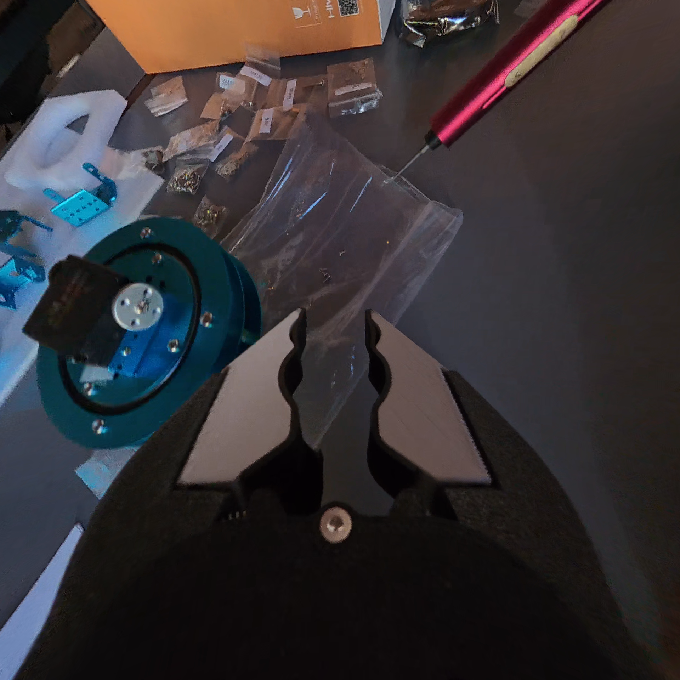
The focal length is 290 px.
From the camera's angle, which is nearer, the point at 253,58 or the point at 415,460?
the point at 415,460

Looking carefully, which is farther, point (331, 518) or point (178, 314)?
point (178, 314)

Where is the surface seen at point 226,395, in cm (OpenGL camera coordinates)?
(-3.4, -1.6, -8.4)

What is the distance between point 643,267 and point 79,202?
43.4 cm

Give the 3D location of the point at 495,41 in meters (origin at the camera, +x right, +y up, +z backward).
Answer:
(0.119, 0.227, -0.217)

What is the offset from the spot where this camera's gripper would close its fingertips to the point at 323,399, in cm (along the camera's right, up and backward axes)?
(-1.1, -5.3, -3.2)

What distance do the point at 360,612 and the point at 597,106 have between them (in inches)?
11.39

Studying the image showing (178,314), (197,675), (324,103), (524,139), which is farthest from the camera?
(324,103)

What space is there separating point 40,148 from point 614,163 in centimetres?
55.4

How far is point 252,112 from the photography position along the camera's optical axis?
26.8 centimetres

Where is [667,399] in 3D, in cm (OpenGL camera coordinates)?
(16.0, -2.9, -14.0)

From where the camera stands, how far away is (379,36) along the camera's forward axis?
237 millimetres

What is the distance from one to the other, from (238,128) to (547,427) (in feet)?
1.119

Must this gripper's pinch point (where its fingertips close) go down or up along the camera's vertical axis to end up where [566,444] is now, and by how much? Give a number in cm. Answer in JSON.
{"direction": "down", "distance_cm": 6.8}

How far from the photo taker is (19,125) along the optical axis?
4.570 feet

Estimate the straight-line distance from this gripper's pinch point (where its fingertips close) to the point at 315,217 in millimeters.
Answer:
107

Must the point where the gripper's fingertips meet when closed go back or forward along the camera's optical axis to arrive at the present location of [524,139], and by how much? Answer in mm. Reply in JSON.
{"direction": "forward", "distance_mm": 40}

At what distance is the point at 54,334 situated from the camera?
0.388 feet

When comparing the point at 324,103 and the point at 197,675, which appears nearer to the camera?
the point at 197,675

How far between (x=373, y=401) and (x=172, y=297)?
4.90 inches

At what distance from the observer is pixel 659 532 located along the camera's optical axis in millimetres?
129

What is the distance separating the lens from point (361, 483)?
16.7 centimetres

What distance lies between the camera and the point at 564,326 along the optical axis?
159 millimetres

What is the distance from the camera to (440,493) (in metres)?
0.063

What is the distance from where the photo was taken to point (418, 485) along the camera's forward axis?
0.065 meters

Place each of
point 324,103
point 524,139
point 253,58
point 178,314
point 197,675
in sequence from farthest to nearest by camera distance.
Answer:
point 253,58, point 324,103, point 524,139, point 178,314, point 197,675

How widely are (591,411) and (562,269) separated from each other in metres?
0.080
